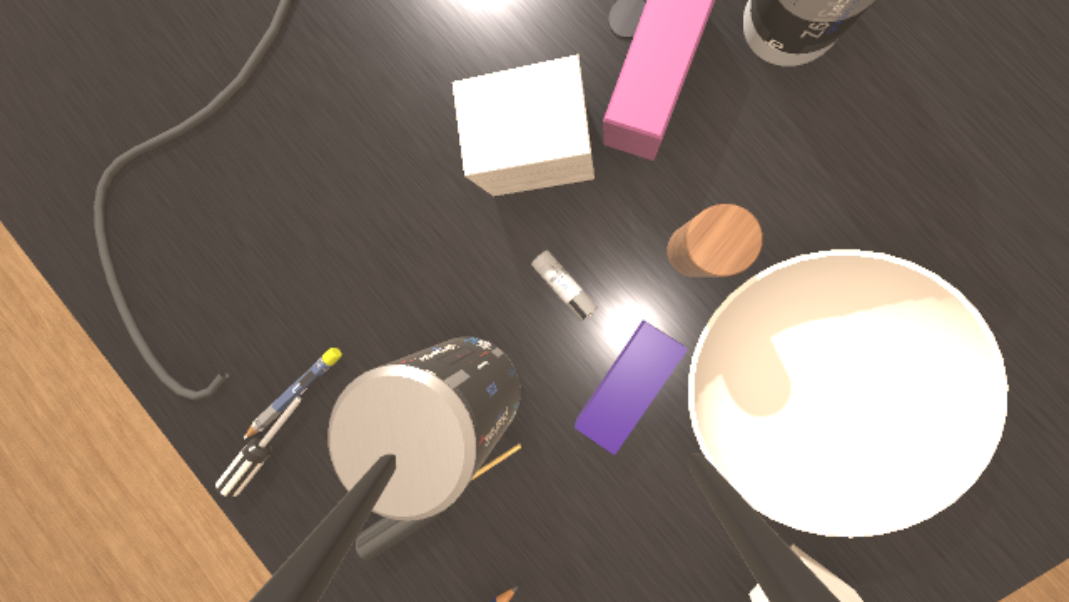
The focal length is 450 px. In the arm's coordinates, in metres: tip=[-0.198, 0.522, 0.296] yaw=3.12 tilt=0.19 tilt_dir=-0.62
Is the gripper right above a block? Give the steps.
Block: pixel (630, 387)
Where the gripper would land: (587, 340)
Offset right in the picture ≈ 0.028 m
Offset up in the picture ≈ -0.026 m
Picture right, in the arm's axes = (cos(yaw), sin(yaw)) = (cos(3.12), sin(3.12)) = (-1.000, 0.022)
Picture up, in the arm's axes = (-sin(yaw), cos(yaw)) = (-0.022, -1.000)
Move = offset right * picture right + offset up * picture up = 0.028 * (-1.000, 0.022) + (-0.026) * (-0.022, -1.000) = (-0.027, 0.027) m
Target = tip + move = (-0.198, 0.522) + (-0.027, 0.027) = (-0.225, 0.549) m
Length of the move = sqrt((-0.027)^2 + 0.027^2) = 0.038 m
Lined up (within 0.02 m)? 0.038 >= 0.02, so no
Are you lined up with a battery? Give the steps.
Battery: pixel (563, 285)
Where the gripper would land: (587, 340)
Offset right in the picture ≈ -0.014 m
Offset up in the picture ≈ 0.038 m
Picture right, in the arm's axes = (cos(yaw), sin(yaw)) = (cos(3.12), sin(3.12)) = (-1.000, 0.022)
Picture up, in the arm's axes = (-sin(yaw), cos(yaw)) = (-0.022, -1.000)
Move = offset right * picture right + offset up * picture up = -0.014 * (-1.000, 0.022) + 0.038 * (-0.022, -1.000) = (0.013, -0.038) m
Target = tip + move = (-0.198, 0.522) + (0.013, -0.038) = (-0.185, 0.484) m
Length of the move = sqrt(0.013^2 + (-0.038)^2) = 0.040 m
Lined up (within 0.02 m)? 0.040 >= 0.02, so no
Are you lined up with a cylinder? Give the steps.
Cylinder: pixel (715, 243)
Where the gripper would land: (587, 340)
Offset right in the picture ≈ 0.065 m
Offset up in the picture ≈ 0.057 m
Picture right, in the arm's axes = (cos(yaw), sin(yaw)) = (cos(3.12), sin(3.12)) = (-1.000, 0.022)
Picture up, in the arm's axes = (-sin(yaw), cos(yaw)) = (-0.022, -1.000)
Move = offset right * picture right + offset up * picture up = 0.065 * (-1.000, 0.022) + 0.057 * (-0.022, -1.000) = (-0.066, -0.056) m
Target = tip + move = (-0.198, 0.522) + (-0.066, -0.056) = (-0.264, 0.466) m
Length of the move = sqrt((-0.066)^2 + (-0.056)^2) = 0.087 m
Lined up (within 0.02 m)? 0.087 >= 0.02, so no
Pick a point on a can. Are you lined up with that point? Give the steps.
Can: pixel (425, 423)
Where the gripper would land: (587, 340)
Offset right in the picture ≈ -0.068 m
Offset up in the picture ≈ -0.023 m
Picture right, in the arm's axes = (cos(yaw), sin(yaw)) = (cos(3.12), sin(3.12)) = (-1.000, 0.022)
Picture up, in the arm's axes = (-sin(yaw), cos(yaw)) = (-0.022, -1.000)
Move = offset right * picture right + offset up * picture up = -0.068 * (-1.000, 0.022) + (-0.023) * (-0.022, -1.000) = (0.069, 0.022) m
Target = tip + move = (-0.198, 0.522) + (0.069, 0.022) = (-0.129, 0.544) m
Length of the move = sqrt(0.069^2 + 0.022^2) = 0.072 m
Lined up (within 0.02 m)? 0.072 >= 0.02, so no
